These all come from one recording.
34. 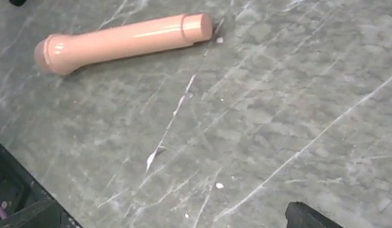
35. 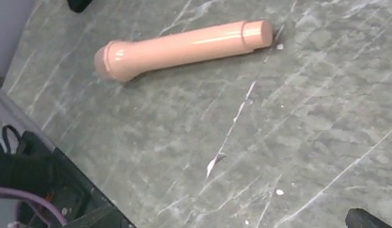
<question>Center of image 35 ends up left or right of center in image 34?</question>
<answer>left</answer>
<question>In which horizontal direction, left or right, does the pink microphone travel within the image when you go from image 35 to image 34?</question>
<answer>left</answer>
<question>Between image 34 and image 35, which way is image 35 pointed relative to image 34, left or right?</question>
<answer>left</answer>
